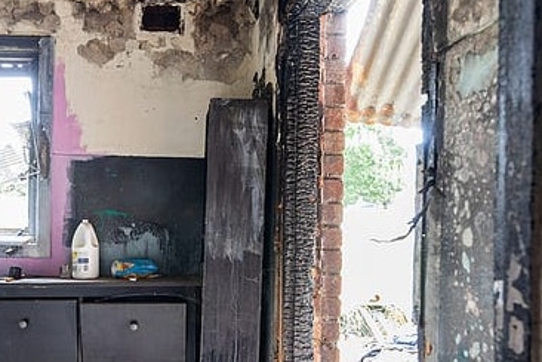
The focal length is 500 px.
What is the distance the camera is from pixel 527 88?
0.56 m

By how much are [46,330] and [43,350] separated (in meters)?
0.09

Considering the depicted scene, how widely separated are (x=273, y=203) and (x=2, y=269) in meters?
1.45

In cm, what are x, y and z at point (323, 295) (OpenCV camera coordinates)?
(18, 44, 193)

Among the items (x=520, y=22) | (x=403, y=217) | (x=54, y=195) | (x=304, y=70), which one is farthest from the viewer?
(x=403, y=217)

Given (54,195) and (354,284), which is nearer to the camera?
(54,195)

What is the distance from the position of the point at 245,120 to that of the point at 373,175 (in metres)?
6.50

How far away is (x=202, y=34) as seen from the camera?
2.64 metres

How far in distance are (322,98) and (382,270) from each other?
11.0ft

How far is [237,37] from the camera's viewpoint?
2.67m

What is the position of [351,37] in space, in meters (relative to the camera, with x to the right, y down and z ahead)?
(0.39, -0.73, 2.72)

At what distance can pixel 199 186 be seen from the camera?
261 cm

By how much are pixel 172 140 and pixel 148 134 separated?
129 millimetres

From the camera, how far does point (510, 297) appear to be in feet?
1.93

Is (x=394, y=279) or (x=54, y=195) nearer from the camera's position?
(x=54, y=195)

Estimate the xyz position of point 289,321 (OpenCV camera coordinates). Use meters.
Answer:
(0.06, 0.53, 1.90)

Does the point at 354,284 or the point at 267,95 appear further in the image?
the point at 354,284

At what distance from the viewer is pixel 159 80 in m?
2.60

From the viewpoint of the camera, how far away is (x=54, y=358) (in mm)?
2047

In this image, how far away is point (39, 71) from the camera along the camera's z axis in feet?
8.09

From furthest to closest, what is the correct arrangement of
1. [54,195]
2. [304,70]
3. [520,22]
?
[54,195]
[304,70]
[520,22]

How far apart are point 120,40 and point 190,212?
3.19ft

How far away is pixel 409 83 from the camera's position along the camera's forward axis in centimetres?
286
